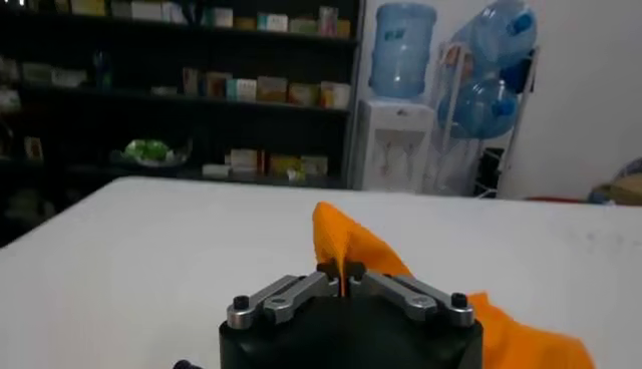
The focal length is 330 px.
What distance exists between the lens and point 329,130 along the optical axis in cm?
184.9

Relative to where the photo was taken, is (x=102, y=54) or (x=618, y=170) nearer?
(x=102, y=54)

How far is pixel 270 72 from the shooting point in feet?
5.79

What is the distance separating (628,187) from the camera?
1.89 m

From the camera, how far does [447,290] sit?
0.40m

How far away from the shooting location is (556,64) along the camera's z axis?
5.902 feet

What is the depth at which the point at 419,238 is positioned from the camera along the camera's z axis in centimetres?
51.5

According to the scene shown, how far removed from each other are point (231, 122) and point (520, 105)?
4.729 ft

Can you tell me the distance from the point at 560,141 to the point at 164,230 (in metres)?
2.25

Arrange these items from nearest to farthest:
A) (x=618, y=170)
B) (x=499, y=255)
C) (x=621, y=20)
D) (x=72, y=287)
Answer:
(x=72, y=287) → (x=499, y=255) → (x=621, y=20) → (x=618, y=170)

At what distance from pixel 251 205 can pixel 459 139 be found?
1663 millimetres

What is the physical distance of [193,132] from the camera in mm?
1815

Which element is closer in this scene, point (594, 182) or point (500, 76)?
point (500, 76)

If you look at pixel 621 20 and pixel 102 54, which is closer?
pixel 102 54

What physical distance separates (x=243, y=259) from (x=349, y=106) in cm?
126.1

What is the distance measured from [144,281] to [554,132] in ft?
7.43

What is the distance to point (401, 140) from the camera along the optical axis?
60.17 inches

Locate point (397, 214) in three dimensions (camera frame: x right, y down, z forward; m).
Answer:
(0.137, 0.043, 0.594)

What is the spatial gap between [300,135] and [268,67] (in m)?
0.40

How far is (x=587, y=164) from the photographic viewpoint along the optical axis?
2024mm

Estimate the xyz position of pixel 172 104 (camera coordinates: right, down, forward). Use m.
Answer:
(-0.796, -0.454, 1.758)

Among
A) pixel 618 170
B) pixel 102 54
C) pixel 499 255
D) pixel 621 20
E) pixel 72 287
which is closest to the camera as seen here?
pixel 72 287

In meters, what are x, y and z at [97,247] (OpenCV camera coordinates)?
(-0.289, 0.074, 0.425)
